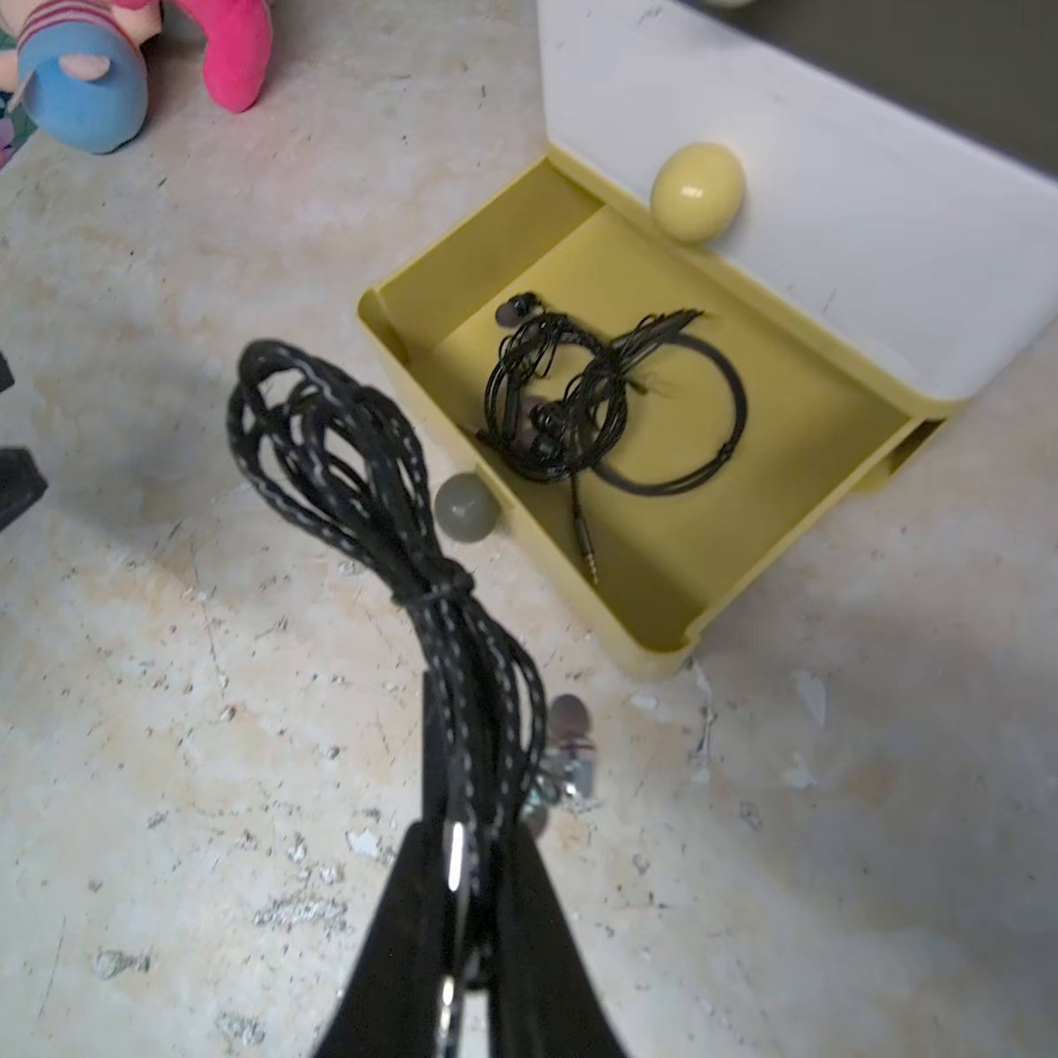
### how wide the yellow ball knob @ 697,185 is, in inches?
1.1 inches.

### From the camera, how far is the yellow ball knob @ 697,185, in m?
0.187 metres.

